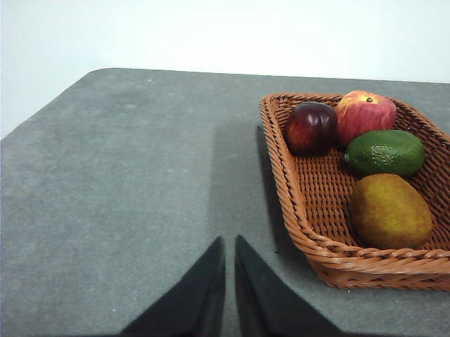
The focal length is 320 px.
Input: A horizontal scan of the image sees the golden fruit before the dark purple fruit at x=310, y=128. At which edge, right or left, does the scan finish?
Output: Left
Input: If the dark purple fruit at x=310, y=128 and the golden fruit swapped places, would the dark purple fruit at x=310, y=128 end up farther left in the picture?
Output: No
Input: During a right-to-left gripper sweep in the camera's view, is the red apple reached after or before the gripper's present spot?
Output: Before
Input: Sorting by position in the frame with the highest in the image listed first, which of the golden fruit or the dark purple fruit at x=310, y=128 comes first?
Output: The dark purple fruit
Input: To push the green fruit at x=385, y=152 off the nearer of the photo's left and right edges, which side of it do I poke, left or right?
Output: Left
